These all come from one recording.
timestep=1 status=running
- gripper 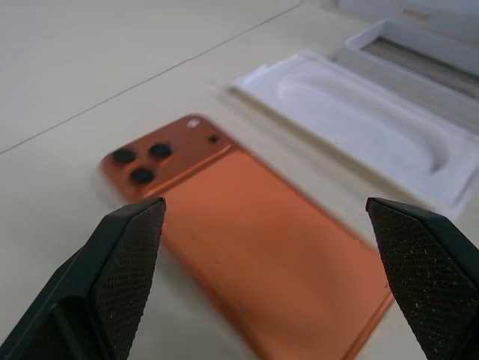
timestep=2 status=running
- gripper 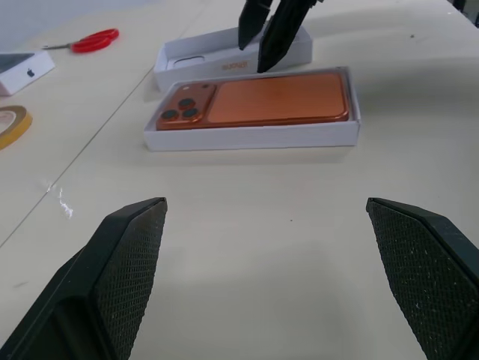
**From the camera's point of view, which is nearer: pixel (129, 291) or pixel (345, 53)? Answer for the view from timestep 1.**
pixel (129, 291)

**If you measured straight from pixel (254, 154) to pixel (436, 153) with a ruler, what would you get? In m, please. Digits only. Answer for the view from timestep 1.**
0.130

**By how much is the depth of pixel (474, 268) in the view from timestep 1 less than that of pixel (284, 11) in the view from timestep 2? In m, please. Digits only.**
0.193

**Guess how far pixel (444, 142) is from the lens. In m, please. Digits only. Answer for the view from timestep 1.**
0.215

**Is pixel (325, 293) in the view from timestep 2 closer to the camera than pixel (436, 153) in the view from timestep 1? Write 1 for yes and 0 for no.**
1

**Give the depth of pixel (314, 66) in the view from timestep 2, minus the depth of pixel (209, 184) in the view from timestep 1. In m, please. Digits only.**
0.154

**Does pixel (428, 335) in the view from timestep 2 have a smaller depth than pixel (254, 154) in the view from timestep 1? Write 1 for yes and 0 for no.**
1

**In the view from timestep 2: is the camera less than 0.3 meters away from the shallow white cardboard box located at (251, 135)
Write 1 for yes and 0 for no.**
1

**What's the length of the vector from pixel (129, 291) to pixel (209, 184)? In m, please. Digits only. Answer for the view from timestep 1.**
0.099

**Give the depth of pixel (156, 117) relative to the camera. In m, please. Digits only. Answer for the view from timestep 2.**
0.267

